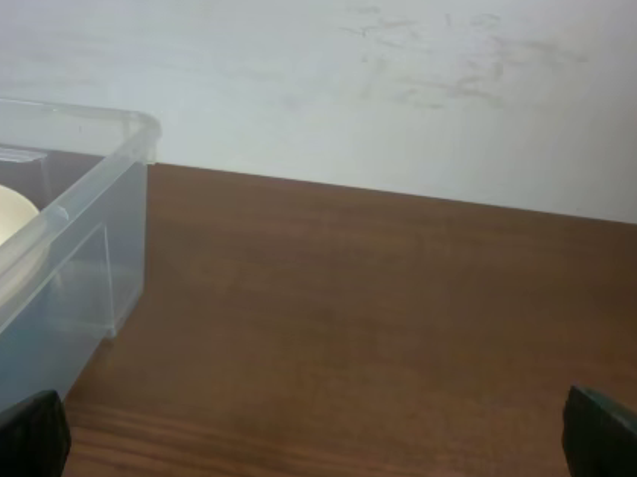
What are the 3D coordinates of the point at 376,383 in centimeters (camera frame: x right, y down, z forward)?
(3.9, 9.9, 33.7)

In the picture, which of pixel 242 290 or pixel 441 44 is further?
pixel 441 44

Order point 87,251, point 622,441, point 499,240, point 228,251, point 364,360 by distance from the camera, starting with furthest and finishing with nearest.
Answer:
point 499,240 > point 228,251 > point 364,360 > point 87,251 > point 622,441

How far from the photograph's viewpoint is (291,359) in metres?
0.348

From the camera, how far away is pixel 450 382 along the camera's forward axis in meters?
0.347

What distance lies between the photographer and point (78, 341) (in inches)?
11.58

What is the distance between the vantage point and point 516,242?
54.5 cm

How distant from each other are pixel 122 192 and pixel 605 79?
524 mm

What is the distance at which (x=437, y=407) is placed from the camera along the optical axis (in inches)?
12.77

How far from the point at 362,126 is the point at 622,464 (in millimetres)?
548

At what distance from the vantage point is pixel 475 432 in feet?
1.019

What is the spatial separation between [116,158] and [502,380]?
298 millimetres

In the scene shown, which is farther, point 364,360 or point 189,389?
point 364,360

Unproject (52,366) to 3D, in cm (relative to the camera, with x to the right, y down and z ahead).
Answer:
(-14.6, 7.1, 26.6)

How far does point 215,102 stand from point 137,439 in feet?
1.397

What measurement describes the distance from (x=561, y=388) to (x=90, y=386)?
1.051 ft

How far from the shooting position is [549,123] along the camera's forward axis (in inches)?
22.68

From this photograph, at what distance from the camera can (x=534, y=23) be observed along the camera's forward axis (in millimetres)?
527

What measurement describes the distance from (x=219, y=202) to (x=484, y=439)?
0.363 metres

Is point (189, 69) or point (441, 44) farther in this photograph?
point (189, 69)

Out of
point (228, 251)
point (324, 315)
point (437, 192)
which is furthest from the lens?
point (437, 192)

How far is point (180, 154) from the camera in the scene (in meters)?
0.632

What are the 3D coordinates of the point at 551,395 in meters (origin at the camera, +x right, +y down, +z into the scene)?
(0.161, 0.109, 0.346)
